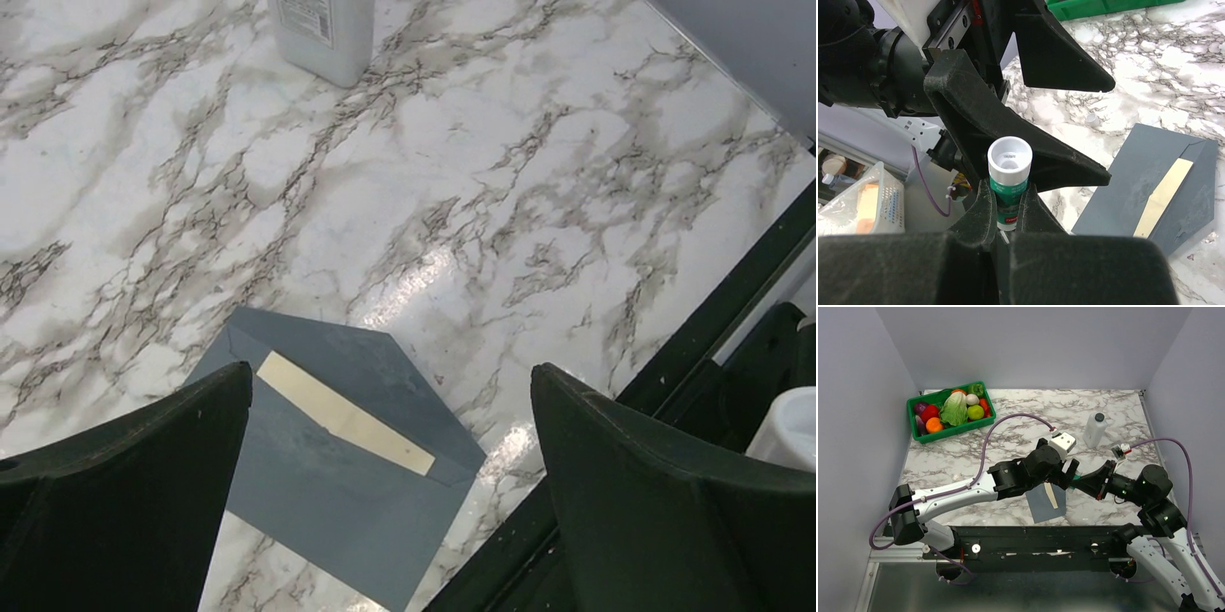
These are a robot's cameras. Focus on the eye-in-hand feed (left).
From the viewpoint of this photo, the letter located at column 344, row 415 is 36.8 centimetres away.
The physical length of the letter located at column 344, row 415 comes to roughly 14.5 centimetres.
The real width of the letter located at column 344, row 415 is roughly 2.6 centimetres.
